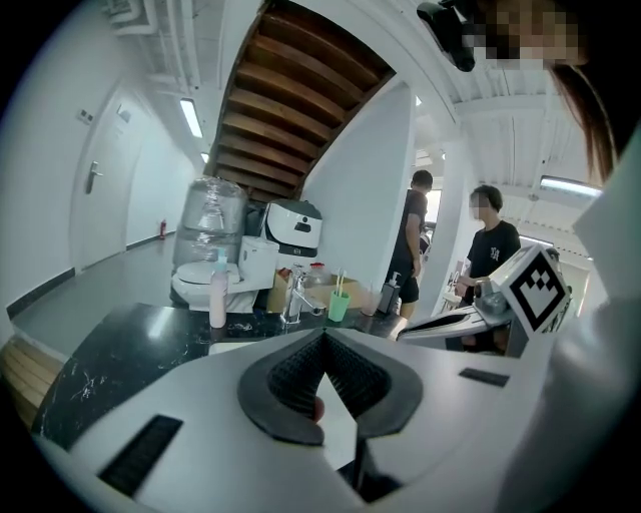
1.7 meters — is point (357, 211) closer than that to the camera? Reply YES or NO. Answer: YES
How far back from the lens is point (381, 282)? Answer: 1.05 meters
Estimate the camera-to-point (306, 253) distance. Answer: 1.48 meters
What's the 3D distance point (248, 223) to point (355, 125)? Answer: 1.85 meters
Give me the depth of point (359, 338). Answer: 0.09 meters
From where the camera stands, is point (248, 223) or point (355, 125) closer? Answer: point (355, 125)
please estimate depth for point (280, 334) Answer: 0.36 meters
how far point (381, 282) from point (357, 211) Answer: 0.63 meters
